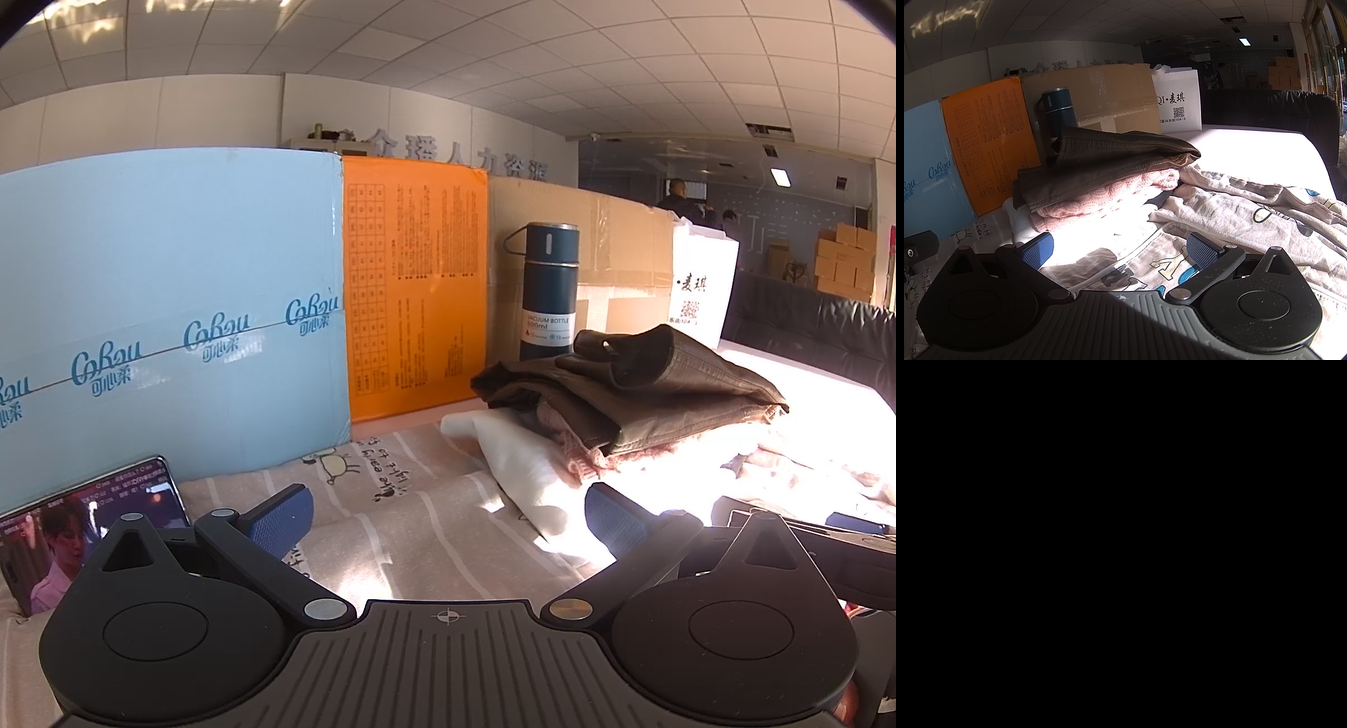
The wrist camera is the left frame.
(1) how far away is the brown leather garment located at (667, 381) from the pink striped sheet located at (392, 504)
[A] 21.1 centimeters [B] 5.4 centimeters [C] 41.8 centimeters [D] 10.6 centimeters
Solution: A
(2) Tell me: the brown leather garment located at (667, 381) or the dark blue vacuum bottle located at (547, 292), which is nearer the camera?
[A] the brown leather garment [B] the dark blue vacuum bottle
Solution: A
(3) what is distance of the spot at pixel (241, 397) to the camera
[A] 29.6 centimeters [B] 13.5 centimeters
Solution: A
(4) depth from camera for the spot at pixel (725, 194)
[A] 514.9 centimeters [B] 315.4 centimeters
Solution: A
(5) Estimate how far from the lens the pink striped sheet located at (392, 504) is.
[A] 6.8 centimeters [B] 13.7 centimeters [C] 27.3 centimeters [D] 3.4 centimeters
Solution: C
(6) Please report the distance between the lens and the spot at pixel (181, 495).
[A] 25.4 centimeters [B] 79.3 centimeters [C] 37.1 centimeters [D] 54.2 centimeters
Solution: A
